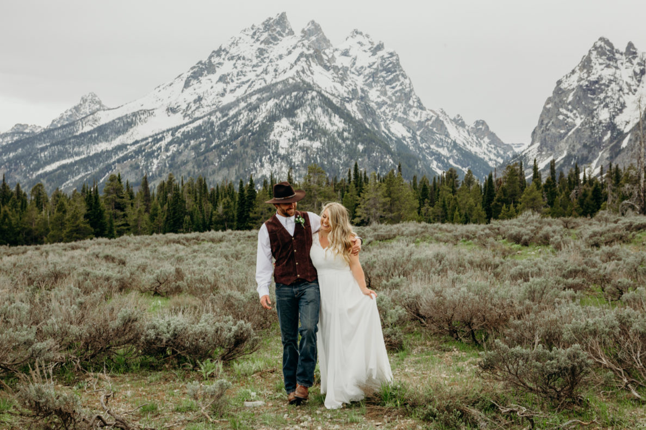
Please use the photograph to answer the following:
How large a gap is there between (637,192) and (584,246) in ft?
45.6

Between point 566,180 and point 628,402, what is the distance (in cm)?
7655

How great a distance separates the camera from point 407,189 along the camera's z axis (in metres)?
59.7

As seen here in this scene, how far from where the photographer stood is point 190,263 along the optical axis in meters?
13.7

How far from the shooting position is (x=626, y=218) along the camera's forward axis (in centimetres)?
1736

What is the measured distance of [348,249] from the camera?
4.34m

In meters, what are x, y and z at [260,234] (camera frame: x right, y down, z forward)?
(-0.69, 0.22, 4.49)

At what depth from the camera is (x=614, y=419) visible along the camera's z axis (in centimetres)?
352

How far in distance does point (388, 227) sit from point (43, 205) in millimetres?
69134

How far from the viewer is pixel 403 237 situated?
19188 millimetres

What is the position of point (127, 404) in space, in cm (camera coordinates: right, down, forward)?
(-209, 204, 431)

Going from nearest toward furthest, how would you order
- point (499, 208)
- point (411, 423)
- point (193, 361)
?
point (411, 423)
point (193, 361)
point (499, 208)

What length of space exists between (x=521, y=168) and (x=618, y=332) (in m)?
70.3

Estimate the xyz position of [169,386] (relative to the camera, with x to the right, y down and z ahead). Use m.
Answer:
(-1.88, 2.12, 4.95)

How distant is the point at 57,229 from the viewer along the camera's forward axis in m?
48.7

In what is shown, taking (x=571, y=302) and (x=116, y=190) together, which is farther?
(x=116, y=190)

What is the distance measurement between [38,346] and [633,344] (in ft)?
22.1

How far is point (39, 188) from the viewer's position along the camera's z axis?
74.9 m

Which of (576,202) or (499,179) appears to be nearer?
(576,202)

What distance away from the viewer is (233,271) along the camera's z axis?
11656 millimetres

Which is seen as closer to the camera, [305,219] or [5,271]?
[305,219]

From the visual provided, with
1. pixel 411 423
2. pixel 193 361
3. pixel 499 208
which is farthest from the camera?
pixel 499 208

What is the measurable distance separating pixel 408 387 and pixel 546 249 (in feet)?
38.5
